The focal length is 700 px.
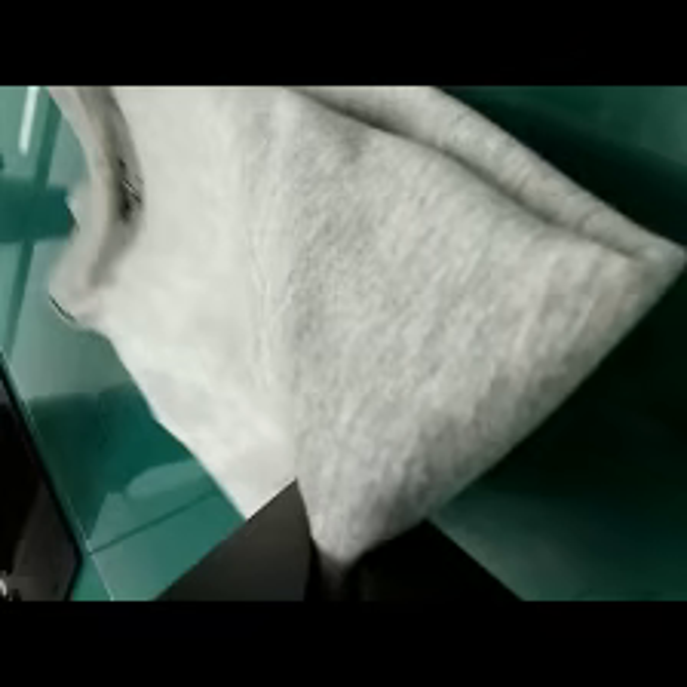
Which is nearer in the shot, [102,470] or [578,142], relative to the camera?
[578,142]

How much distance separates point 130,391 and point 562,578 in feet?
0.817

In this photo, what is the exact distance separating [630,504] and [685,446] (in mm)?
20

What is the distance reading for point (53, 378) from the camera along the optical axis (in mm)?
461

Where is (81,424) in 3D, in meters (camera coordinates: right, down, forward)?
(-0.135, 0.027, 0.436)

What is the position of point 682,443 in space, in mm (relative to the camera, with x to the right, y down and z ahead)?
(87, 14, 160)

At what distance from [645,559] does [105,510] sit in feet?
1.071

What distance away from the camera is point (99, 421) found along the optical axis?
16.30 inches

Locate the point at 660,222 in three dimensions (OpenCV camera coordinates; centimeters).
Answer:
(7.7, -3.4, 15.1)

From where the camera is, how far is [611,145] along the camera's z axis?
0.157 meters

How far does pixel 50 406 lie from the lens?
47.2 centimetres

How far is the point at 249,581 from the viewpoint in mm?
108

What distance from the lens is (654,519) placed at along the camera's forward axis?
0.167 m

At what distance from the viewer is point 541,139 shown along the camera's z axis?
0.555 feet

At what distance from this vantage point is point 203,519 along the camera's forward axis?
33.6 centimetres

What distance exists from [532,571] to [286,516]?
95 mm

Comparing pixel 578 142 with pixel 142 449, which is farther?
pixel 142 449

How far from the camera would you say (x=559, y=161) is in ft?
0.546

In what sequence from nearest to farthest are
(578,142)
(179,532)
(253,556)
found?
1. (253,556)
2. (578,142)
3. (179,532)

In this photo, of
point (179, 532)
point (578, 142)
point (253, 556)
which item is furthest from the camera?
point (179, 532)

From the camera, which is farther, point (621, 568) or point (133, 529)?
point (133, 529)

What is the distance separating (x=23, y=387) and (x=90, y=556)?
5.46 inches

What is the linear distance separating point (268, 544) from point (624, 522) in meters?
0.100
